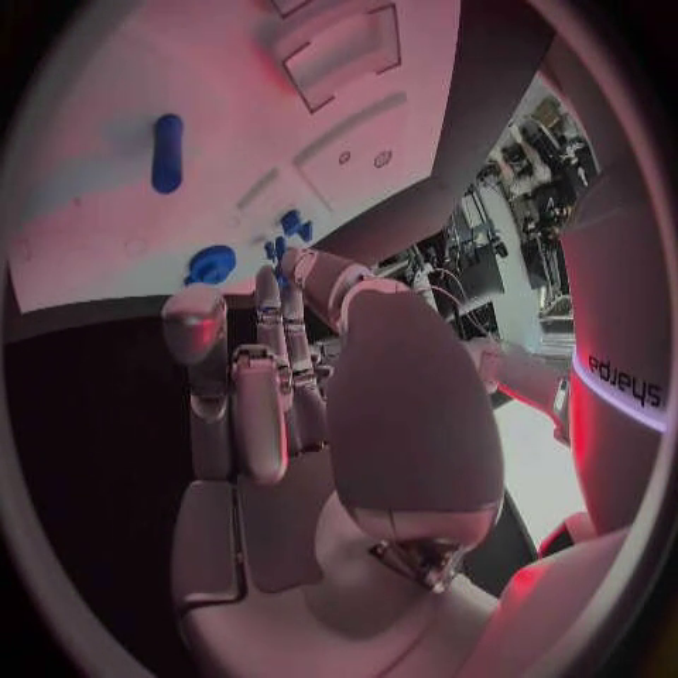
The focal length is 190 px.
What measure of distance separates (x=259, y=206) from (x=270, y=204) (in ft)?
0.040

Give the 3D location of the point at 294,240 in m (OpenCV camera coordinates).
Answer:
(-0.060, -0.116, 0.269)

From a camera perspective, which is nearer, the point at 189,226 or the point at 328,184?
the point at 189,226

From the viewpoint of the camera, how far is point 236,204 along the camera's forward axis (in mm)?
155

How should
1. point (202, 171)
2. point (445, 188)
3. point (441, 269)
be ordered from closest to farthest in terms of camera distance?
1. point (202, 171)
2. point (445, 188)
3. point (441, 269)

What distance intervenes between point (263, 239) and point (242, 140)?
5.26 inches

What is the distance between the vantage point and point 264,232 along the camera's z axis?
21.9 centimetres

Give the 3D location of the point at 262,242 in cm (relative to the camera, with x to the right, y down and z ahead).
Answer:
(-9.8, -10.3, 23.5)

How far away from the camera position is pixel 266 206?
179mm

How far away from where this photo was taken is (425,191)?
0.290 meters

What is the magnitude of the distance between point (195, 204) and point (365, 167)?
0.174 metres

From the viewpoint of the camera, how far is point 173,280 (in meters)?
0.190

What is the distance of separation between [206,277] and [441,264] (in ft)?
2.885

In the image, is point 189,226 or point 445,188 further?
point 445,188

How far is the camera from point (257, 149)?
0.114 metres

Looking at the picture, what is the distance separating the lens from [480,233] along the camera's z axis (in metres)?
1.078

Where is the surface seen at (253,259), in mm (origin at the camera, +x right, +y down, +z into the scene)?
(-123, -96, 266)

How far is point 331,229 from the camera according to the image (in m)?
0.297

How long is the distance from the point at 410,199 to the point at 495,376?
40.5 cm

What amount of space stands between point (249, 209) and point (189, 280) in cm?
12.5

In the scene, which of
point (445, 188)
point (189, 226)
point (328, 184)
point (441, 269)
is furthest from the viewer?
point (441, 269)

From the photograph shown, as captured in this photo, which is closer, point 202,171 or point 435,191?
point 202,171

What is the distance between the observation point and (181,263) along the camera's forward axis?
0.578ft
